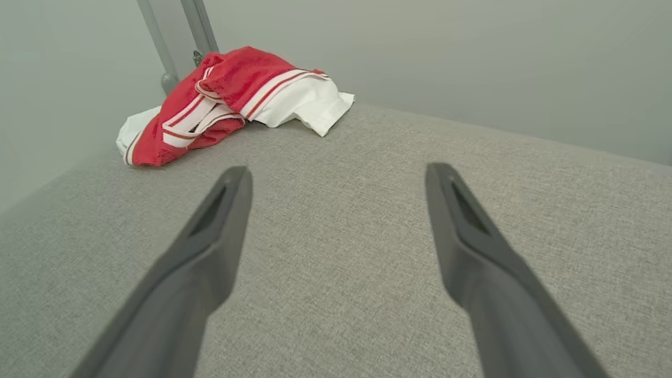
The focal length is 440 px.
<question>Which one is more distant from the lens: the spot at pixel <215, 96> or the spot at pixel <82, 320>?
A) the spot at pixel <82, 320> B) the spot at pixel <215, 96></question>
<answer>B) the spot at pixel <215, 96></answer>
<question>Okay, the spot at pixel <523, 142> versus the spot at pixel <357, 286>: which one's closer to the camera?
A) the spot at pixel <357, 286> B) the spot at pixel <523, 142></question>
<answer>A) the spot at pixel <357, 286></answer>
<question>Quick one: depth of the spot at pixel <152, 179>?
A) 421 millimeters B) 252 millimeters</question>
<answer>A) 421 millimeters</answer>
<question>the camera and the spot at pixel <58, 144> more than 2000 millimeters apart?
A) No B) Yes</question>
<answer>A) No</answer>
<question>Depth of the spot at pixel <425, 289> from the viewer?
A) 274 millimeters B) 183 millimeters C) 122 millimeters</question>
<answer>A) 274 millimeters</answer>
